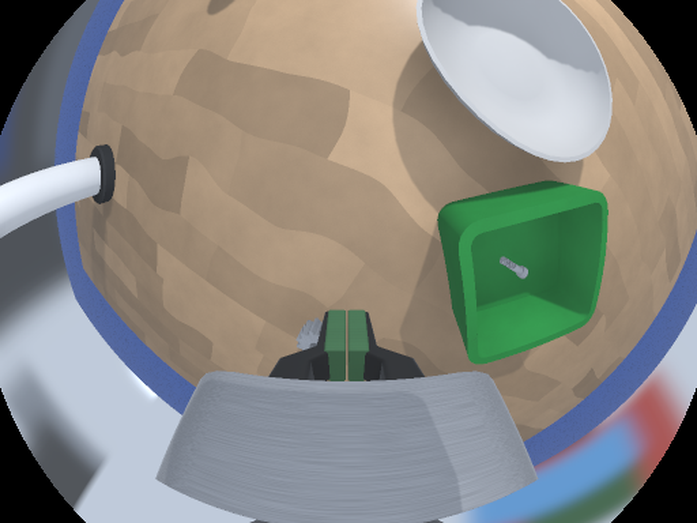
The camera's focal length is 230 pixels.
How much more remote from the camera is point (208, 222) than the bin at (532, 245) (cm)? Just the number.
4.5
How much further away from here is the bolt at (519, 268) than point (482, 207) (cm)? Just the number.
3.2
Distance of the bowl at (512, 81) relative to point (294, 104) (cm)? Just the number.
16.1
